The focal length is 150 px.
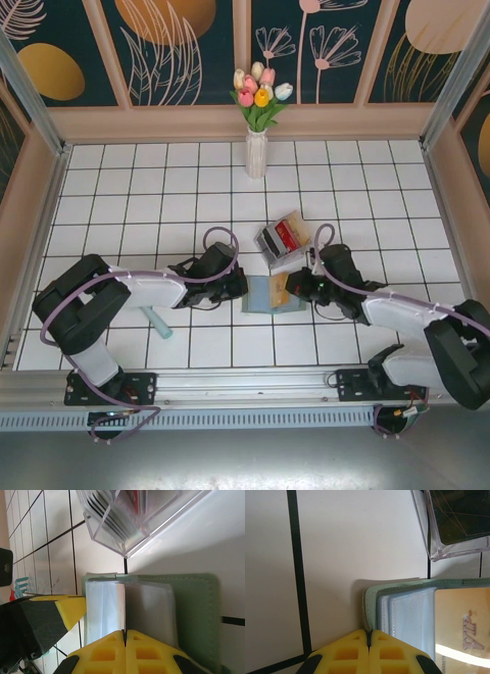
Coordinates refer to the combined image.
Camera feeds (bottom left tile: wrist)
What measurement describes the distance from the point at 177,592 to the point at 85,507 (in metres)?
0.077

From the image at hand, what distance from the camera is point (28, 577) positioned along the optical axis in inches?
15.73

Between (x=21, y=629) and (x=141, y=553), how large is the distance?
0.142 meters

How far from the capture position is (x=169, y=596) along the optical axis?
99mm

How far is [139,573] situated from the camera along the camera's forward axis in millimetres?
130

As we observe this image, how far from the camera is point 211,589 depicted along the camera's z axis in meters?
0.087

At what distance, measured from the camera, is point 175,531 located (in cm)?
10.4

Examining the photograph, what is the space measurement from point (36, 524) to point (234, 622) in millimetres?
375

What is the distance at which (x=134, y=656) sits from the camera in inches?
2.47

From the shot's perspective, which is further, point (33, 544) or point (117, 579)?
point (33, 544)

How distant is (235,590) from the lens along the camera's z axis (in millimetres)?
82

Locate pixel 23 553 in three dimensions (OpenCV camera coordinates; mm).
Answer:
(-275, -84, 419)

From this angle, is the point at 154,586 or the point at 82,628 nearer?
the point at 154,586

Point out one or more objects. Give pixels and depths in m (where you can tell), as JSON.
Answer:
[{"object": "card holder", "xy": [199, 612], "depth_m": 0.092}, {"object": "clear plastic box", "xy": [126, 524]}, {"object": "thin credit card", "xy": [121, 605]}]

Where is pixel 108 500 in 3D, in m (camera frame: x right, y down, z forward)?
(-0.007, -0.042, 0.076)

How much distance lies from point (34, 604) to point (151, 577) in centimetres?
11.8

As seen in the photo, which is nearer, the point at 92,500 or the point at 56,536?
the point at 92,500

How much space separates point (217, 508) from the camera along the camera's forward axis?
0.279 feet
